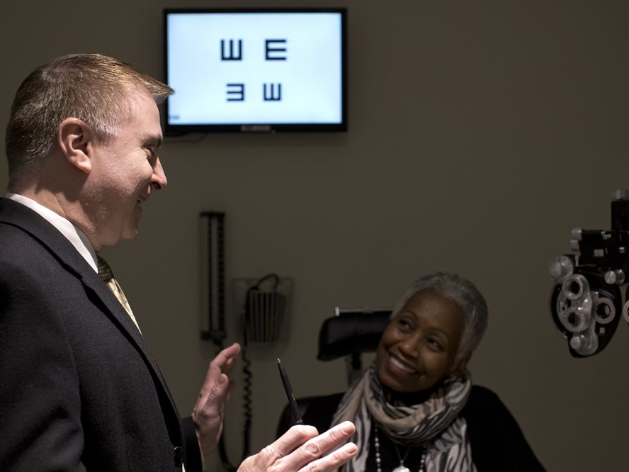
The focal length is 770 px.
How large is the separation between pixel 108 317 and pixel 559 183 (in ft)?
8.88

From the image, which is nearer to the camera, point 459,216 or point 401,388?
point 401,388

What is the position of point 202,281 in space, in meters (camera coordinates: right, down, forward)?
(-0.51, 0.21, 3.49)

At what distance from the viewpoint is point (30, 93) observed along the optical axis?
51.7 inches

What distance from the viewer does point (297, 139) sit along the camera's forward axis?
3.47 meters

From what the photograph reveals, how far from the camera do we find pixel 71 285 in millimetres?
1245

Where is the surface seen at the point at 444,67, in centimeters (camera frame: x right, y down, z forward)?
(59, -77, 350)

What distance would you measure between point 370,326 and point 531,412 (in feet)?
4.30

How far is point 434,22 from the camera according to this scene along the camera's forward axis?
137 inches

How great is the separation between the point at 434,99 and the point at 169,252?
4.57 feet

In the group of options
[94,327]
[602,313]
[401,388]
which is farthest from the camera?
[401,388]

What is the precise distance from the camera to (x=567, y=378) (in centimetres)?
353

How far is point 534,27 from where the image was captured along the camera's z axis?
3501mm

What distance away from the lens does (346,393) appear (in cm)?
259

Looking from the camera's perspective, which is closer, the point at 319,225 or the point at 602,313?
the point at 602,313

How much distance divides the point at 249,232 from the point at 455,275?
120 centimetres

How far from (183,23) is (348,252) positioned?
1246 mm

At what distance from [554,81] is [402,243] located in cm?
102

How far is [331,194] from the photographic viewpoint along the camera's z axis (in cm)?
349

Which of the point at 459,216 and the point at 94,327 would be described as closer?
the point at 94,327

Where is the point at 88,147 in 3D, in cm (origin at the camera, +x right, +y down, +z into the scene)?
(-39, -15, 131)

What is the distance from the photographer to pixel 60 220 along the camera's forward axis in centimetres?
131

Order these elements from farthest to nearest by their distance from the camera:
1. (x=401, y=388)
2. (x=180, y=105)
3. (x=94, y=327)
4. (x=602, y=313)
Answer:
(x=180, y=105)
(x=401, y=388)
(x=602, y=313)
(x=94, y=327)
